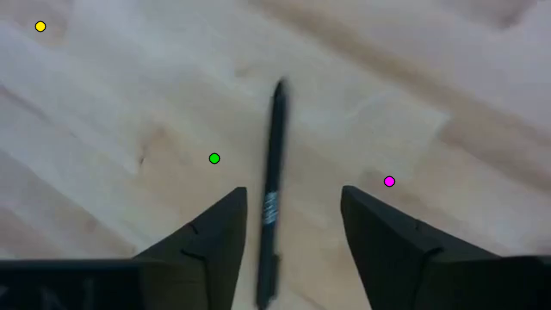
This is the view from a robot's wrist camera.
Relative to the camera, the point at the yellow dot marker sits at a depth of 205 mm.
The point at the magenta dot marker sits 157 mm from the camera.
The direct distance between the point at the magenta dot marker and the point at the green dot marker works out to 108 mm.
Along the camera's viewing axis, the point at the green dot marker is 185 mm out.
